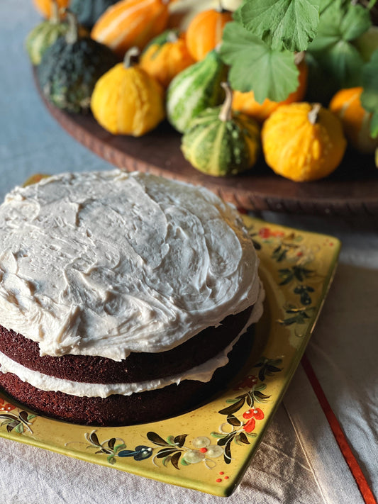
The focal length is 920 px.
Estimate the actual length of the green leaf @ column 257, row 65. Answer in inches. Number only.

3

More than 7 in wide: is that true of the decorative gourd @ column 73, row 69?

Nope.

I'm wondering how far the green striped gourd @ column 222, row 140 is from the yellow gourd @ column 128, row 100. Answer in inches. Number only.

5

